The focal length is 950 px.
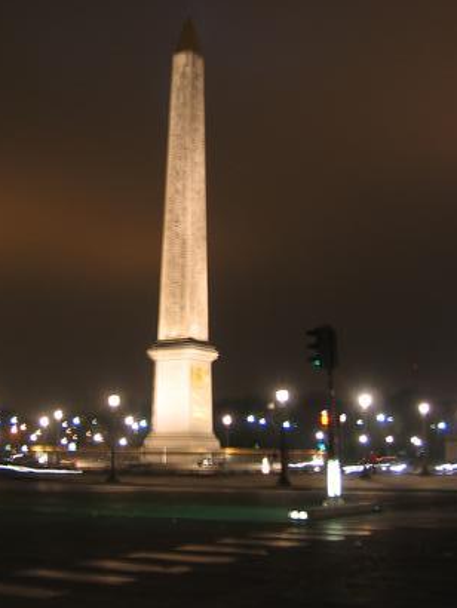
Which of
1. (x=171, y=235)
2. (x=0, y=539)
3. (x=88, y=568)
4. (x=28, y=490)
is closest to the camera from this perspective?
(x=88, y=568)

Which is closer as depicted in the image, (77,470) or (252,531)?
(252,531)

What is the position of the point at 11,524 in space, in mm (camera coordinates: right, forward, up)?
(-4766, 20790, -4828)

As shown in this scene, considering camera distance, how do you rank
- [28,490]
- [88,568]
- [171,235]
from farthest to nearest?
1. [171,235]
2. [28,490]
3. [88,568]

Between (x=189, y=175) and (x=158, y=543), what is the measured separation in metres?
34.9

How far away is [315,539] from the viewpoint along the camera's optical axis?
17541 millimetres

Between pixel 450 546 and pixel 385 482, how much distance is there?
29.2 meters

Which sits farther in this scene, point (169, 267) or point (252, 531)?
point (169, 267)

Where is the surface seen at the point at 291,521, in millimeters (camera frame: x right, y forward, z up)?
(1434, 22027, -4969)

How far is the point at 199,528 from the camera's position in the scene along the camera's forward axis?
1987cm

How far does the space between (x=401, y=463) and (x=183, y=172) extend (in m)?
32.2

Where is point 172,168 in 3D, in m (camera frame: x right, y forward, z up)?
(-2.95, 50.28, 7.21)

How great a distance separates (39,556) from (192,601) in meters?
4.93

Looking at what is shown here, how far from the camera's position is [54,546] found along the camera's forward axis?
16.0m

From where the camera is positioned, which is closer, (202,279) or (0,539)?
(0,539)

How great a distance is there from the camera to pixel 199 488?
40.2 meters

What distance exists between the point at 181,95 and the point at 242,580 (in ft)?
137

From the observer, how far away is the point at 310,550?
15.4m

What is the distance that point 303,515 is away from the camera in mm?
22464

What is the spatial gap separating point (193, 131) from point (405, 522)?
32.8 metres

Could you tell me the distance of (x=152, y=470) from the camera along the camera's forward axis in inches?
1992

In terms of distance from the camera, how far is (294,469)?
61.3 m

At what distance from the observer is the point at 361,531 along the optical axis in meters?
19.0
